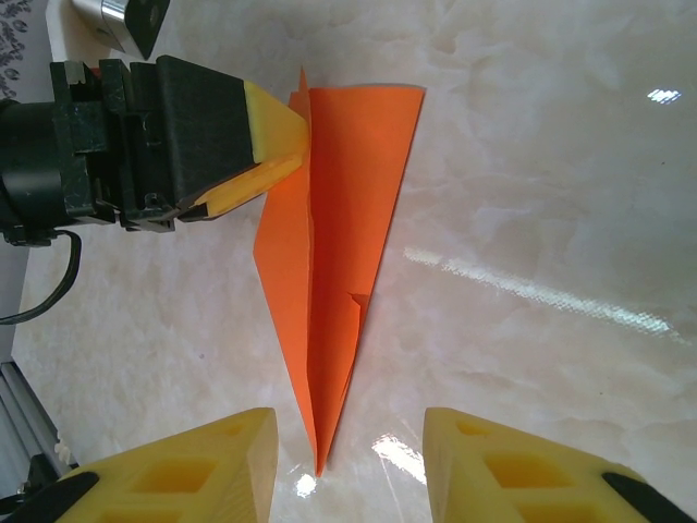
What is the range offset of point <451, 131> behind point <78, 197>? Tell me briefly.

Roughly 4 cm farther from the camera.

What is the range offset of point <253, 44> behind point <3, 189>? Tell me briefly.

Roughly 12 cm farther from the camera.

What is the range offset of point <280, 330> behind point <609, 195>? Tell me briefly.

Roughly 10 cm farther from the camera.

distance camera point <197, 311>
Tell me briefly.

About 30 cm from the camera.

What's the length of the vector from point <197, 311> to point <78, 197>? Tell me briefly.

About 16 cm, straight-line.

